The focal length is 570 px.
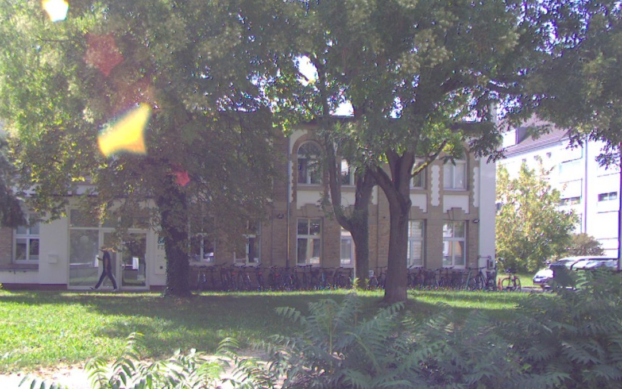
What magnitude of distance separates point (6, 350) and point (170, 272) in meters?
10.8

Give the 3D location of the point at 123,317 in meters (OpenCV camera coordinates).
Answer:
(-3.52, 2.20, 10.11)

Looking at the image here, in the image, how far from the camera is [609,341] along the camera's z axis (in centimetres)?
594

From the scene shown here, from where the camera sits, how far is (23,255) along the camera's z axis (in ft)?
76.9

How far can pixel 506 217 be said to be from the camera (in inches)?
1771

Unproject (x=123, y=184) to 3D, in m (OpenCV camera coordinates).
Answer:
(-4.81, -0.27, 14.13)

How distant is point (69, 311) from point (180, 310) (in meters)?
2.52

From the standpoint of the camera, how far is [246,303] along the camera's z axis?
44.4 feet

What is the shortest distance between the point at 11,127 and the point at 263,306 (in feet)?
22.4

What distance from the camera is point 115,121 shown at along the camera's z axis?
9.50 meters

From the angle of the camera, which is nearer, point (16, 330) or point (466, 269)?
point (16, 330)

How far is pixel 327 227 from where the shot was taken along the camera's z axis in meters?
26.7

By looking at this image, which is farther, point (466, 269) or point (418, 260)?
point (418, 260)

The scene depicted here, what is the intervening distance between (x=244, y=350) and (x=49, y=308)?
6901 mm

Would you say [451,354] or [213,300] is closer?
[451,354]

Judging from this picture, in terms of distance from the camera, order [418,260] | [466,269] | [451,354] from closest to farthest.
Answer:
[451,354]
[466,269]
[418,260]

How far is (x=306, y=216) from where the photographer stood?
89.1 feet

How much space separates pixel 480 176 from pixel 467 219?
6.76ft

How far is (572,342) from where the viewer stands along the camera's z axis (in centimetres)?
568

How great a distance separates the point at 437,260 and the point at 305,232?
256 inches

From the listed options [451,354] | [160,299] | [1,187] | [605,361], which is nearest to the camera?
[451,354]

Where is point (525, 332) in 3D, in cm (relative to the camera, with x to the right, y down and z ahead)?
(225, 142, 626)

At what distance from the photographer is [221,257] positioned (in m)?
23.7
